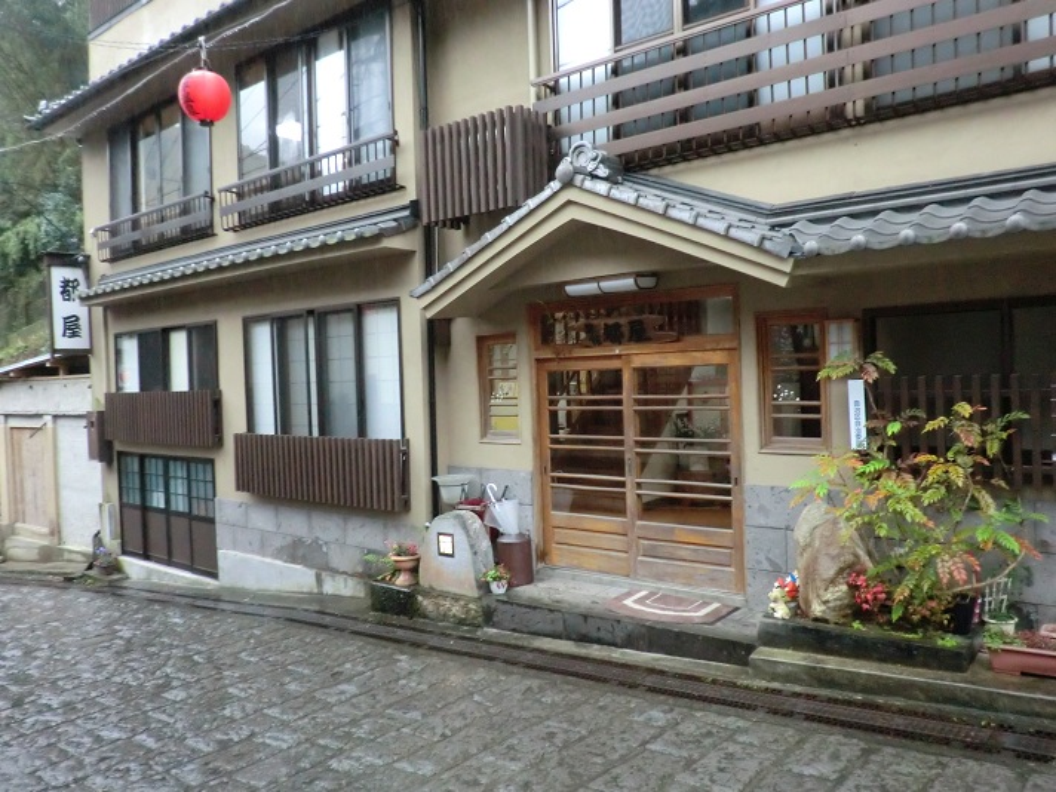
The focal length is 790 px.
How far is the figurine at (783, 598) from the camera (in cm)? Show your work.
Endpoints: (787, 573), (786, 619)
Actual size ≈ 27.8 cm
Size in the image = √((787 − 786)² + (619 − 573)²) = 46 px
Depth = focal length × actual size / size in the image = 790 × 27.8 / 46 = 477.4 cm
